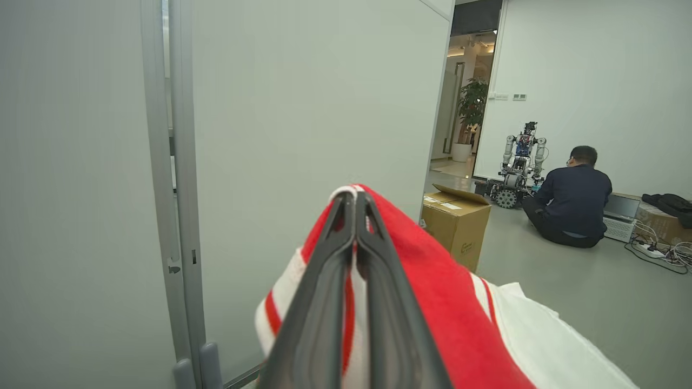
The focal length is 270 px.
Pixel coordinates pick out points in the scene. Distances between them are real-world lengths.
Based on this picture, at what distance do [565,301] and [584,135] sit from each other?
6.196 ft

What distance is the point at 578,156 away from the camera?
5.864 feet

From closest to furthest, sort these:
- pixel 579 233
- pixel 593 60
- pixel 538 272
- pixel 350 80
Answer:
1. pixel 350 80
2. pixel 538 272
3. pixel 579 233
4. pixel 593 60

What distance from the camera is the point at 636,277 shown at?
1.336 m

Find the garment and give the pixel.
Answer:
(432, 292)

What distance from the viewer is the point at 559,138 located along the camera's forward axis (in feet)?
7.732

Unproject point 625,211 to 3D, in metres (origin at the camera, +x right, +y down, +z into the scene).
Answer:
(2.034, 0.182, 1.823)

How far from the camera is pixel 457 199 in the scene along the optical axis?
4.029 ft

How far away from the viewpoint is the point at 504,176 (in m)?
2.417

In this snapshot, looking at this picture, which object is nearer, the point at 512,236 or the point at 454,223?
the point at 454,223

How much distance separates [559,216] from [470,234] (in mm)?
985

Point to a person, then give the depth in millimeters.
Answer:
(573, 200), 1617 millimeters

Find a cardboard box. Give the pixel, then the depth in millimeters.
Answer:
[457, 224], 1043 millimeters

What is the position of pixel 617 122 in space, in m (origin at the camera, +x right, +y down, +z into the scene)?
(2.282, -0.541, 2.104)

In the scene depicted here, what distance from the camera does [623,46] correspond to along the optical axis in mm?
2026

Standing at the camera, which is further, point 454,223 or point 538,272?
point 538,272

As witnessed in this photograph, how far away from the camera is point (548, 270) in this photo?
136.0 cm

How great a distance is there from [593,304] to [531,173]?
1.543 m

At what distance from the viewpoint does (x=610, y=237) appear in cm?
188.8

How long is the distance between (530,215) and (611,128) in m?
1.172
